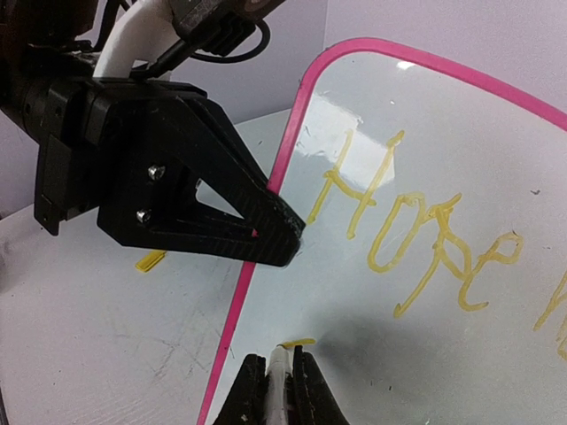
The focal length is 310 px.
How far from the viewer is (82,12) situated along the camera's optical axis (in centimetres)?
11.8

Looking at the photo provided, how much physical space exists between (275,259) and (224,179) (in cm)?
4.1

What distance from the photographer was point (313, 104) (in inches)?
4.58

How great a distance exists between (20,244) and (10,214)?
113 millimetres

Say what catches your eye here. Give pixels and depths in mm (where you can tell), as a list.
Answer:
- white marker (280, 381): 79 mm
- whiteboard (461, 133): 95 mm
- short yellow stroke (298, 342)

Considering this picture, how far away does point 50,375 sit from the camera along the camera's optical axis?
0.23 meters

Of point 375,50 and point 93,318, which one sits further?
point 93,318

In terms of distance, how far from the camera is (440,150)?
0.10 m

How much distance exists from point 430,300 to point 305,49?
676 millimetres

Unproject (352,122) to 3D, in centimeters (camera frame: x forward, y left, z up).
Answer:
(11.1, -2.9, 3.5)

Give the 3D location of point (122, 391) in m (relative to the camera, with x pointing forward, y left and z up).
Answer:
(0.232, 0.147, -0.171)

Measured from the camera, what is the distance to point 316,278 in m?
0.13

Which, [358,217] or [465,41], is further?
[465,41]

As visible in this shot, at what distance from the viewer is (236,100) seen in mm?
615

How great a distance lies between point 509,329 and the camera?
0.09m

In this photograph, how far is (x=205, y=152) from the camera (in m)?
0.11

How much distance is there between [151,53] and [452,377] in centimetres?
20.0

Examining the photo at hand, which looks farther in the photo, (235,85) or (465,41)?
(235,85)
